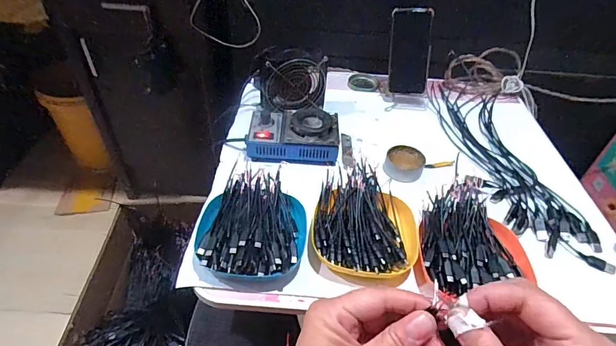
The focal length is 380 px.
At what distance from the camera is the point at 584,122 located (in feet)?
3.20

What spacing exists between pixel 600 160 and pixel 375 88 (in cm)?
63.0

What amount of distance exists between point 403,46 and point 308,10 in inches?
7.86

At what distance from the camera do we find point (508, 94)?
822 millimetres

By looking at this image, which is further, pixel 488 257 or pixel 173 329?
pixel 173 329

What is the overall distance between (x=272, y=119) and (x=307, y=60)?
128 millimetres

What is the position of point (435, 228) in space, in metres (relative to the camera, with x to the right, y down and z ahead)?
(0.166, 0.072, 0.501)

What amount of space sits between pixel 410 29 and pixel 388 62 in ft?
0.24

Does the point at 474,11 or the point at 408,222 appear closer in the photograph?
the point at 408,222

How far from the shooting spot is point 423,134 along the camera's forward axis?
0.71 metres

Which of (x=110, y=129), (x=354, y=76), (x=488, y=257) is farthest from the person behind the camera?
(x=110, y=129)

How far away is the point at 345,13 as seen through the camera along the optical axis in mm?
761

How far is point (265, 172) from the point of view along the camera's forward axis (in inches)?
21.78

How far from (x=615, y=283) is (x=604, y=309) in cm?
4.8

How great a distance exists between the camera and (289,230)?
51.1 cm

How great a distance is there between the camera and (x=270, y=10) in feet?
2.55

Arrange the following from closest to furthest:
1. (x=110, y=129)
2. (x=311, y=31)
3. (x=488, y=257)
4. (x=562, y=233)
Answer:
(x=488, y=257) → (x=562, y=233) → (x=311, y=31) → (x=110, y=129)

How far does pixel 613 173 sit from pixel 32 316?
1459mm

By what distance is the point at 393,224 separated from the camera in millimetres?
522

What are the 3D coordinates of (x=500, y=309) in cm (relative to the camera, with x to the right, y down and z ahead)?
(11.4, 8.1, 22.8)

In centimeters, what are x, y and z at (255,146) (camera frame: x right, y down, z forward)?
(-8.4, -4.2, 61.5)

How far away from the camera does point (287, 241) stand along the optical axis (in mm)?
497

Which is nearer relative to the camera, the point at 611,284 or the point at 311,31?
the point at 611,284
